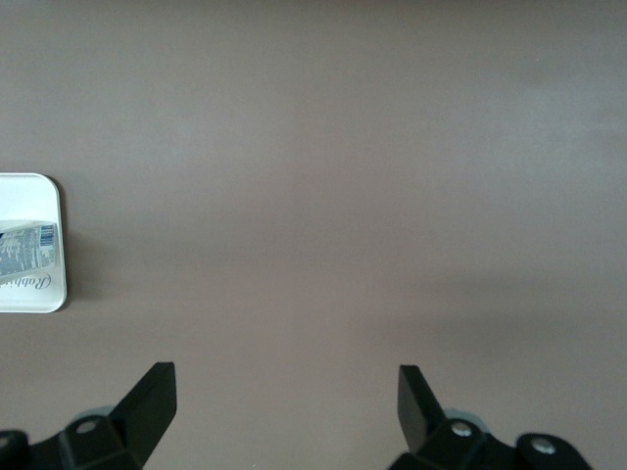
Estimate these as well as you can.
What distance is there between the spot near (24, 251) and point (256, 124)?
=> 0.376 m
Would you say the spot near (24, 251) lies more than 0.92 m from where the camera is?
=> nope
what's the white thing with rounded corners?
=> It looks like a shallow white tray, partly cut off by the left edge of the photo.
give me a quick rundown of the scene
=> A mostly bare, plain greyish surface fills the view. At the left edge there's a partly visible white tray with a printed package on it. Two black gripper fingers poke in at the bottom, spread apart with nothing between them.
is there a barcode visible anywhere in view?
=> Yes, there's a barcode on the printed package at the left edge.
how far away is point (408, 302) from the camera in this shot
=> 0.596 m
